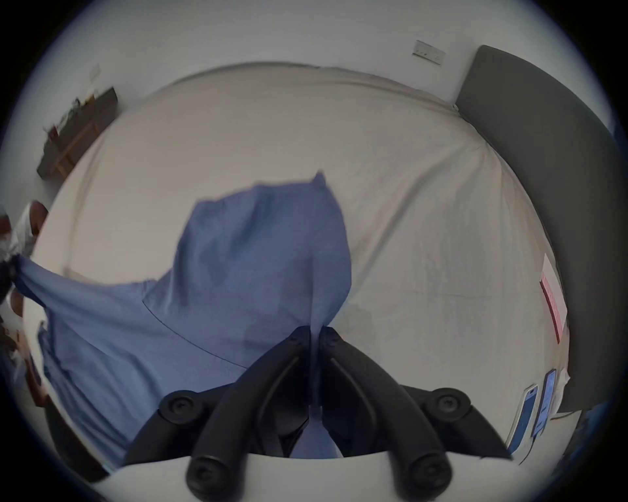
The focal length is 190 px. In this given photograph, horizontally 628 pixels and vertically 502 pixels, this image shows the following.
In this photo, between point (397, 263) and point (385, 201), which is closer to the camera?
point (397, 263)

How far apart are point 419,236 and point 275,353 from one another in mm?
209

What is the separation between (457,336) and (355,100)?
1.837 ft

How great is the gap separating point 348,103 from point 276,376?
21.12 inches

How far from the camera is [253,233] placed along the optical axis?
6.85 inches

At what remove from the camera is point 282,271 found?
162mm

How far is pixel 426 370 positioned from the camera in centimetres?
14.3

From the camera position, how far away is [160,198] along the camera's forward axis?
209 mm

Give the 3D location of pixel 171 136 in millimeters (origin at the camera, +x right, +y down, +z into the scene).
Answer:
(-321, -261, 286)

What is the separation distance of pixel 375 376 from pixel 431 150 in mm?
428

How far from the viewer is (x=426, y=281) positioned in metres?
0.184

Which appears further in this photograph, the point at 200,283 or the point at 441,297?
the point at 441,297

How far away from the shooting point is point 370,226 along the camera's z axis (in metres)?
0.208

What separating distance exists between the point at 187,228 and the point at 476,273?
1.200 ft

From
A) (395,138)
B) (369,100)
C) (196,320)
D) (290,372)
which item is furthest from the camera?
(369,100)

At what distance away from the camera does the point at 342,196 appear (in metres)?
0.223

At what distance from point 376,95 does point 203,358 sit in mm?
737

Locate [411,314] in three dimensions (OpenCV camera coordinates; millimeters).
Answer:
(101, 65, 168)

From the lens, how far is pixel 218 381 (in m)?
0.125

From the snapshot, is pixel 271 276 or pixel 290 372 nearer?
pixel 290 372

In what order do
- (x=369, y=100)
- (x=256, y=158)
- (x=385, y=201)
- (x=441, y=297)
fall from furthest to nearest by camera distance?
(x=369, y=100)
(x=256, y=158)
(x=385, y=201)
(x=441, y=297)

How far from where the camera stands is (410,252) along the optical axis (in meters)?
0.198

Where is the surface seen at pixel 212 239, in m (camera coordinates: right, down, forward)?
(-0.099, -0.012, 0.166)
